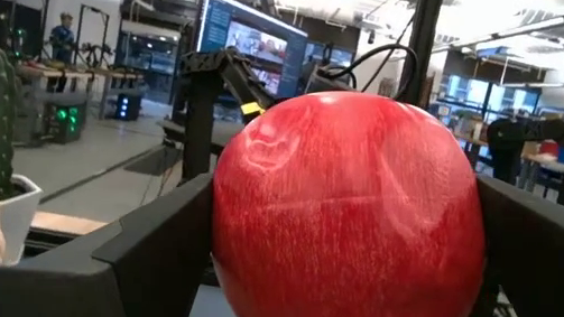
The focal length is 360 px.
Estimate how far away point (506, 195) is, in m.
0.09
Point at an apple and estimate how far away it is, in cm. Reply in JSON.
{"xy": [348, 212], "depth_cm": 8.1}
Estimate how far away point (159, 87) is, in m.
5.74
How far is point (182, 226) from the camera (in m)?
0.08
